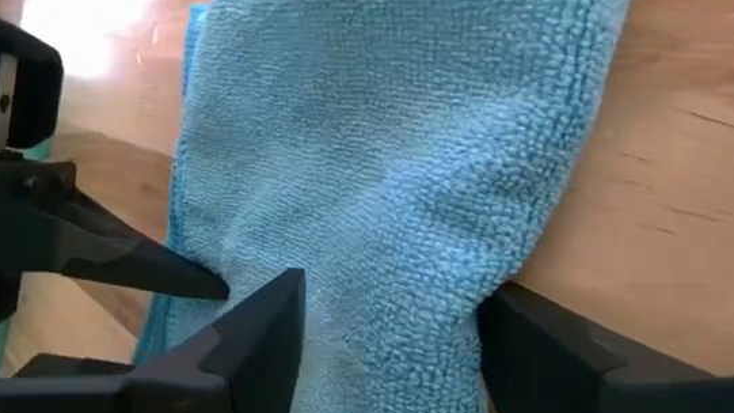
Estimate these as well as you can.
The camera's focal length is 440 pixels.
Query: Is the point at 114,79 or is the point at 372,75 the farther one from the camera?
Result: the point at 114,79
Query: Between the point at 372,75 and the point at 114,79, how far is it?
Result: ~0.135 metres
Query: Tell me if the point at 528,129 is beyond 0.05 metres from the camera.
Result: yes
